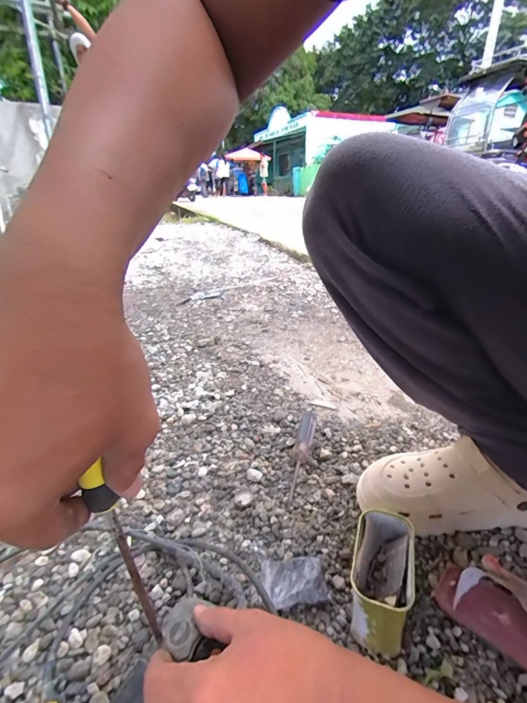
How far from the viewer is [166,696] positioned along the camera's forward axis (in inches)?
8.08

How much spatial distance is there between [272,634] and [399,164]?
1.234ft

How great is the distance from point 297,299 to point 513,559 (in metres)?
1.029

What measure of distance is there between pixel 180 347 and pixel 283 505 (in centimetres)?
57.7

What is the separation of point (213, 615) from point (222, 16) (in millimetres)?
422

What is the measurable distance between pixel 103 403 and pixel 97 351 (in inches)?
0.82

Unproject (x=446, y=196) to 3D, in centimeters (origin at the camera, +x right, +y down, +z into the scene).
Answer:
(15.7, -13.3, 29.3)

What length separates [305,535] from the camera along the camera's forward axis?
444mm

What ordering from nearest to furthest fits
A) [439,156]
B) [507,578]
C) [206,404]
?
[439,156], [507,578], [206,404]

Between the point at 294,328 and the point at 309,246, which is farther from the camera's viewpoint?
the point at 294,328

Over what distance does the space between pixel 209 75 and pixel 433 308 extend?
257 millimetres

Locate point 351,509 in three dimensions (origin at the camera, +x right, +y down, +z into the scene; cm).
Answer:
(12.3, 21.9, 47.5)

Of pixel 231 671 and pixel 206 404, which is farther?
pixel 206 404

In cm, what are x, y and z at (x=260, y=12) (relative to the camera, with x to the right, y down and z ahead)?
(-0.2, -21.2, 21.4)

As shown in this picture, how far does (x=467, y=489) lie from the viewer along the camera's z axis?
406 mm

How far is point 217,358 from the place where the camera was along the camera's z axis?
0.899m

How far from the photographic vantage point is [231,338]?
3.282ft

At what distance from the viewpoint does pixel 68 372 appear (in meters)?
0.128

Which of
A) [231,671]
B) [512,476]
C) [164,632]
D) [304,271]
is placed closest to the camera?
[231,671]

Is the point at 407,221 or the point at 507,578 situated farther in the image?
the point at 507,578

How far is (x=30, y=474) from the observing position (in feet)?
0.408

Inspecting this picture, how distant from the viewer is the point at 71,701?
30.9 cm

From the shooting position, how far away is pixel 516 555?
40.1cm
